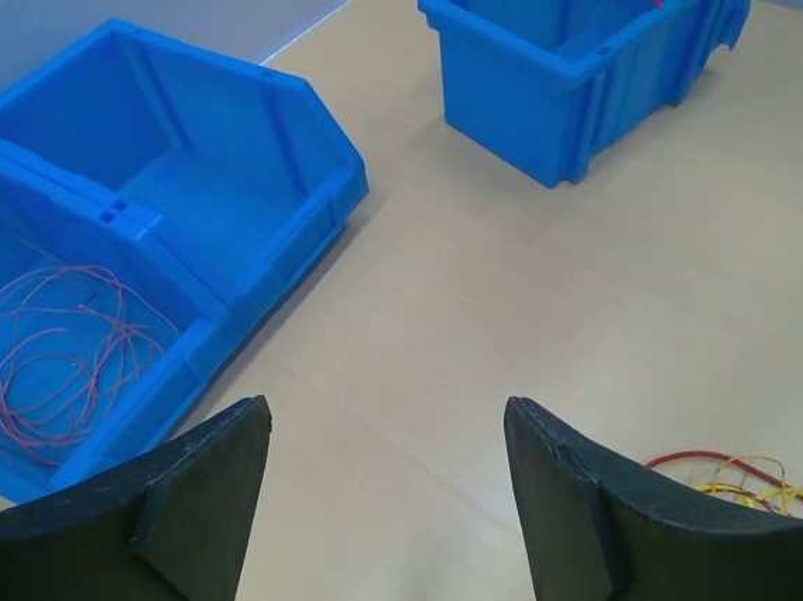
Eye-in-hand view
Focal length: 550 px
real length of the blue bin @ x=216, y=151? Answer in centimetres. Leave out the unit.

25.1

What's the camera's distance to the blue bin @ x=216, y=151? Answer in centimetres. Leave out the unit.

48.7

